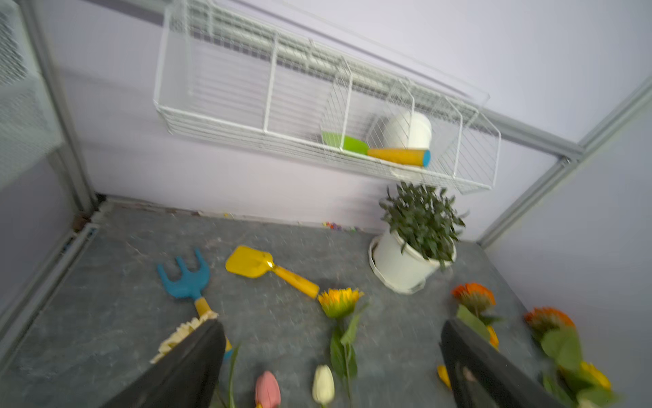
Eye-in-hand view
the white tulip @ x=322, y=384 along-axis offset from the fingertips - 13.7 centimetres.
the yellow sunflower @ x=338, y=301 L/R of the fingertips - Right.
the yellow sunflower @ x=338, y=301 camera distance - 44.1 centimetres.
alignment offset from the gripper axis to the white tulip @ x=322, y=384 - Left: 0.9 centimetres, down: 31.5 centimetres.
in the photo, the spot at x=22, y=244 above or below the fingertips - Above.
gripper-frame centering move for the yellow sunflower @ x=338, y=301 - Right: 1.9 centimetres, down: 27.2 centimetres.
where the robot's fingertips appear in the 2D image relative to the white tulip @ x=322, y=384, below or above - Above.
